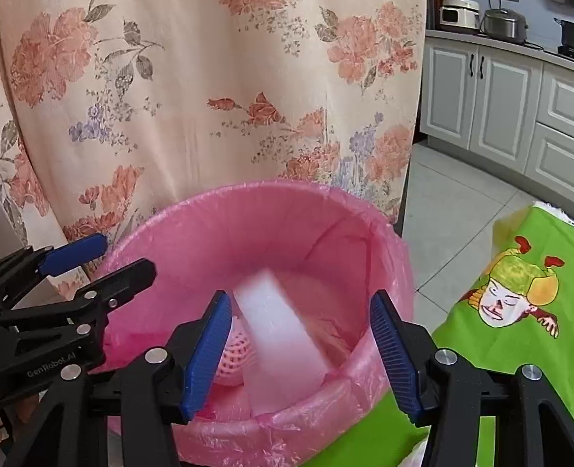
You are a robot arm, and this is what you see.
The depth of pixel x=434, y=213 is 131.8 cm.
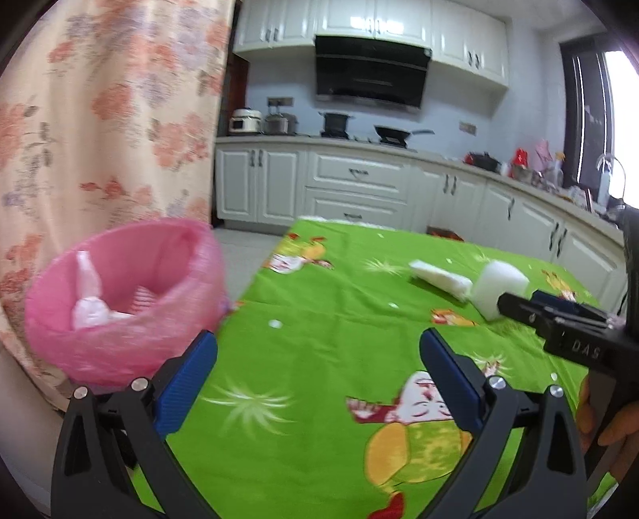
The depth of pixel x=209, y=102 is 52.3 cm.
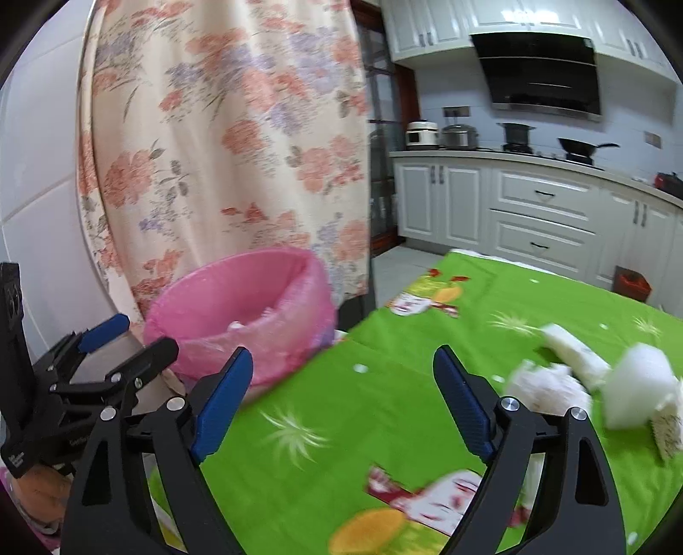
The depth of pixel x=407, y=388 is 23.3 cm.
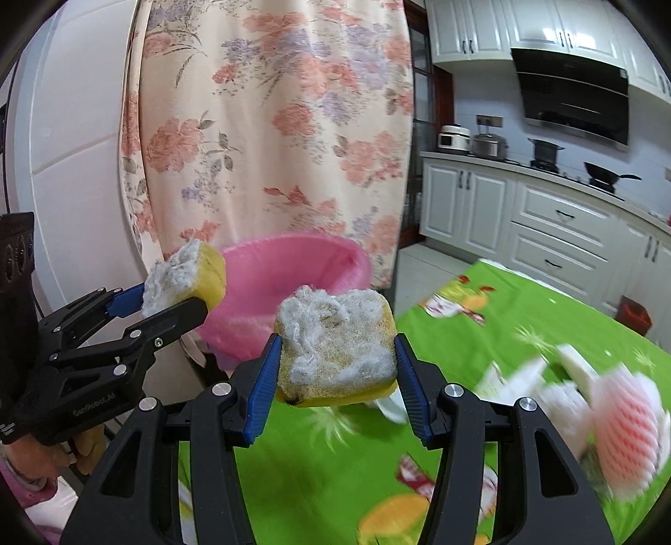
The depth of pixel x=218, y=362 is 26.6 cm.
